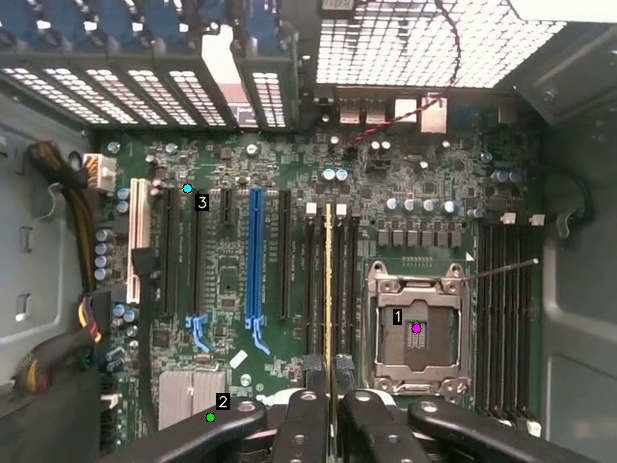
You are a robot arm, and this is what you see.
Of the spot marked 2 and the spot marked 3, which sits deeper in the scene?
spot marked 3
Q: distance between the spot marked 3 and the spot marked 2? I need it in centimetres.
20.8
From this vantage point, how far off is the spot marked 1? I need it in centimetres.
27.0
